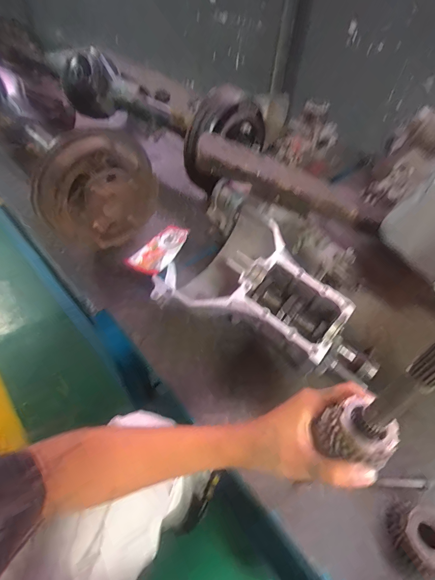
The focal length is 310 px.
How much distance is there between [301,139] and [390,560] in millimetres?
1000

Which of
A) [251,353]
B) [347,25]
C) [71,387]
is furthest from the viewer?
[347,25]

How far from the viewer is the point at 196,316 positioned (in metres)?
0.609

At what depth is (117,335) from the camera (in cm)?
65.9

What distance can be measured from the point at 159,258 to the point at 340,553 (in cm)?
61.3

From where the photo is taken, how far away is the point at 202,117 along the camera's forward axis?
0.768 metres

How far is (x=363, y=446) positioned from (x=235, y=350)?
33.8 cm

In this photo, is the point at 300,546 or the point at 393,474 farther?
the point at 393,474

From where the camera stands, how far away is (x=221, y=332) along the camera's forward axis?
0.601 meters

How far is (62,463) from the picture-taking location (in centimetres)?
36.9

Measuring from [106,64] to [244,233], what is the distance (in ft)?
3.171

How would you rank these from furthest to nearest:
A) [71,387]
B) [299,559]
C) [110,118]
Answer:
[110,118] → [71,387] → [299,559]

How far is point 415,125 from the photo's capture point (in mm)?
575

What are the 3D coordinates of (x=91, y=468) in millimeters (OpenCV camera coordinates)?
(-149, 211, 373)

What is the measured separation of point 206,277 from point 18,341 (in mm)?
392

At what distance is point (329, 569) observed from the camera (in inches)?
15.51

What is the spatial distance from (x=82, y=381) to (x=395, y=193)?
885 mm

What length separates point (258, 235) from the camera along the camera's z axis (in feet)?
2.294

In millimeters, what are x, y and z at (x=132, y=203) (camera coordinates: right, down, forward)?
(-194, -199, 721)

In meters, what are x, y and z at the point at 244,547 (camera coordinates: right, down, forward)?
(0.072, 0.699, 0.853)

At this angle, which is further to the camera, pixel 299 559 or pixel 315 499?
pixel 315 499

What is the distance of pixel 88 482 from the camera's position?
371mm

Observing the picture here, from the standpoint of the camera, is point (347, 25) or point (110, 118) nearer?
point (110, 118)
